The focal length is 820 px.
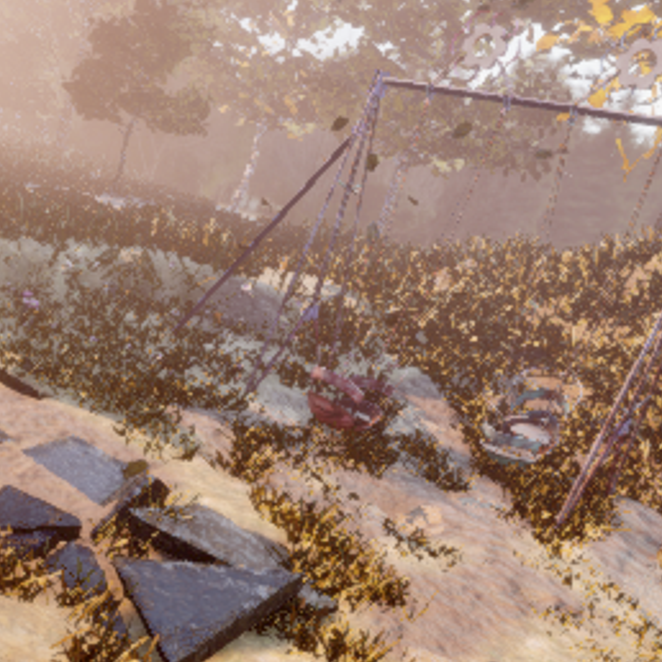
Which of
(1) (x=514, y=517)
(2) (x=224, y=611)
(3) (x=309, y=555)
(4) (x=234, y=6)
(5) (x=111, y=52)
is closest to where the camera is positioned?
(2) (x=224, y=611)

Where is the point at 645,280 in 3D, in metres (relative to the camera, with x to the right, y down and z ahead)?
(8.98, -1.25, 27.77)

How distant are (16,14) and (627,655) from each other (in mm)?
71743

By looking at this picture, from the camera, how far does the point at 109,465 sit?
10.4 metres

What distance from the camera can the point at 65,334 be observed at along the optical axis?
16372 millimetres

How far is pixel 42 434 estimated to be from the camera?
35.9ft

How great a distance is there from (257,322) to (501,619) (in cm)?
1341

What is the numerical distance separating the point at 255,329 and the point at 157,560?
14190 mm

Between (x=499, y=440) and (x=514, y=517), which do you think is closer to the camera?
(x=514, y=517)

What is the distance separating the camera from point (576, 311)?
91.1ft

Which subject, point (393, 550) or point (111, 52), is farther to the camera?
point (111, 52)

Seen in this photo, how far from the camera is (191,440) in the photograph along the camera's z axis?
467 inches

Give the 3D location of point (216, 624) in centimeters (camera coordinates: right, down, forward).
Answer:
(-101, 263, 705)

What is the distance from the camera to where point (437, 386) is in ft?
66.8

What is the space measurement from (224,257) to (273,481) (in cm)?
1457

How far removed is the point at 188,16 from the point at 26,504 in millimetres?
35856

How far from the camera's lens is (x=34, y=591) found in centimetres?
681

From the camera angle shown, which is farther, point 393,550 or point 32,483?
point 393,550

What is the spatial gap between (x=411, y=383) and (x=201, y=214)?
20.0m

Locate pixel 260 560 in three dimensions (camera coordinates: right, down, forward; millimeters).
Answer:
(-799, 2599, 9078)

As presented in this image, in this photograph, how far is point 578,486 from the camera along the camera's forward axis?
43.6 ft

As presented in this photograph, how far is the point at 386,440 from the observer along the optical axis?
15388mm

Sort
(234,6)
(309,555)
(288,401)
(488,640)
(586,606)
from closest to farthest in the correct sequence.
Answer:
(488,640) → (309,555) → (586,606) → (288,401) → (234,6)
